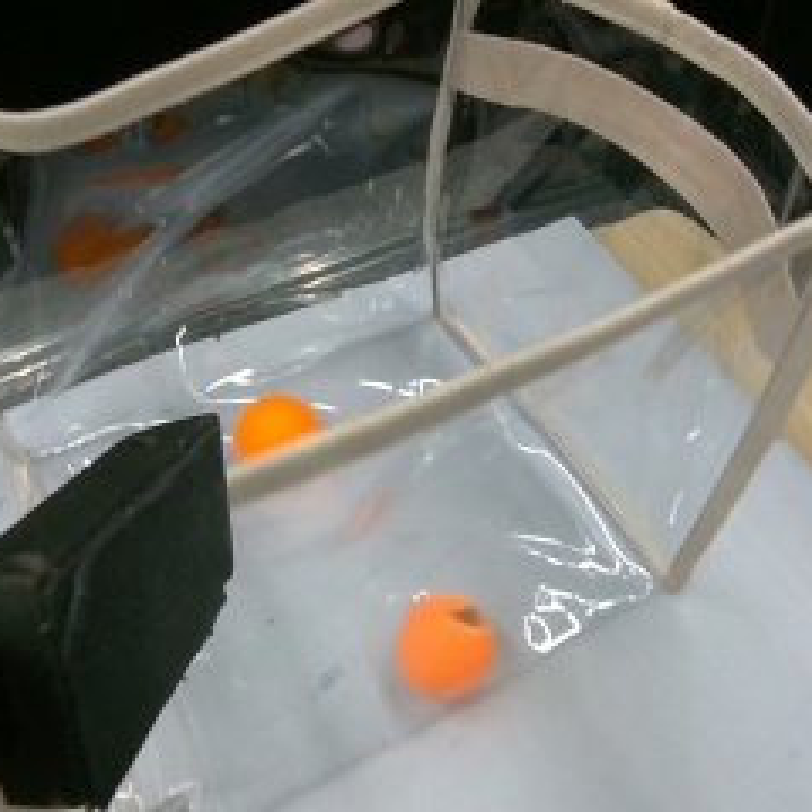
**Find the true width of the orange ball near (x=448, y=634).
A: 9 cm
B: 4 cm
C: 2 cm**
B: 4 cm

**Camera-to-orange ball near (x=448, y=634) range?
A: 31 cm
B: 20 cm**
A: 31 cm

